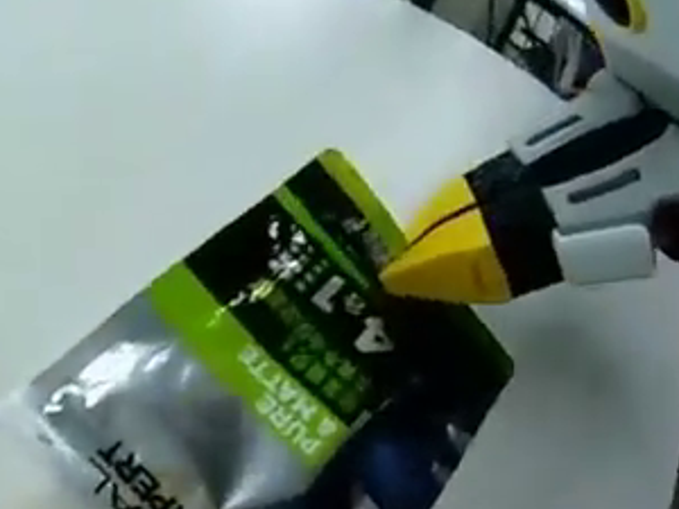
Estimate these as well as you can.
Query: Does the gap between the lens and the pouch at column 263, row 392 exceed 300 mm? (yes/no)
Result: no
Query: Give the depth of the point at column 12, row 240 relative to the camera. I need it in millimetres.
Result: 169
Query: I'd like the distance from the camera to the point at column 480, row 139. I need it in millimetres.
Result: 346
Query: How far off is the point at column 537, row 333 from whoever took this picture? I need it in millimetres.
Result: 234
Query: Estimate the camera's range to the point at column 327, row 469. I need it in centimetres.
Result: 13.9
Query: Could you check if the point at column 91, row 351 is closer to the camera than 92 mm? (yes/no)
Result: no
